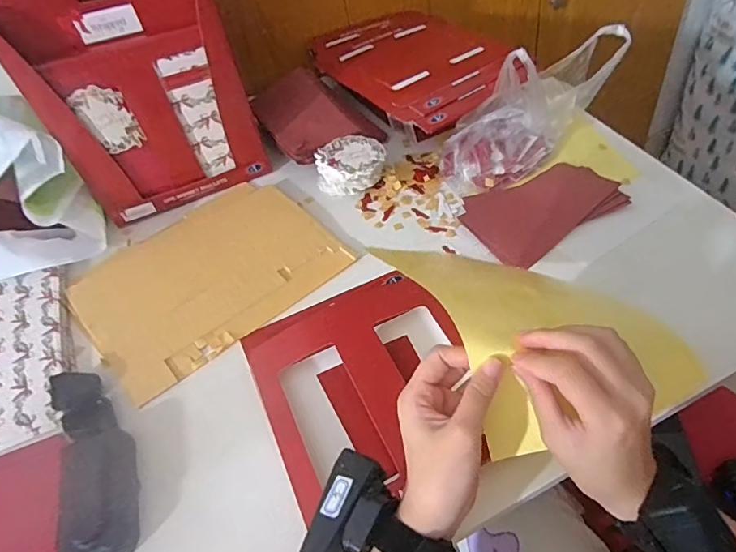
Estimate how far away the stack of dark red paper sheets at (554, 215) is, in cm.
58.1
